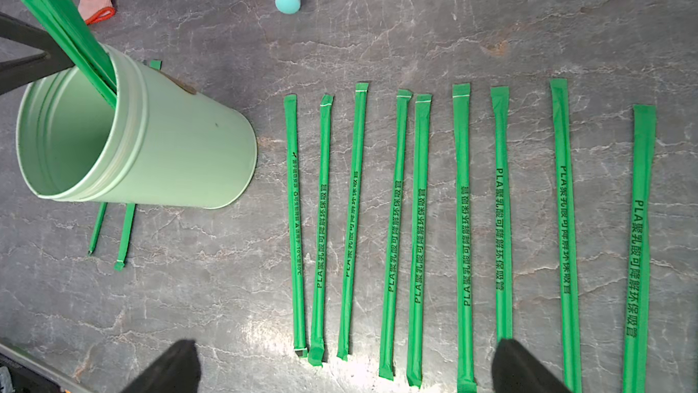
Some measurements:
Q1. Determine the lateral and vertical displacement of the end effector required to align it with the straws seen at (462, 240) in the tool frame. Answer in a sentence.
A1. In the tool frame, pointing the fingers straight at the straws seen at (462, 240) calls for a shift of 98 mm to the right and 92 mm down.

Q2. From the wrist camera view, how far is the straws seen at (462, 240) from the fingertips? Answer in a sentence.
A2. Distance from the claw tips to the straws seen at (462, 240) is estimated at 217 mm.

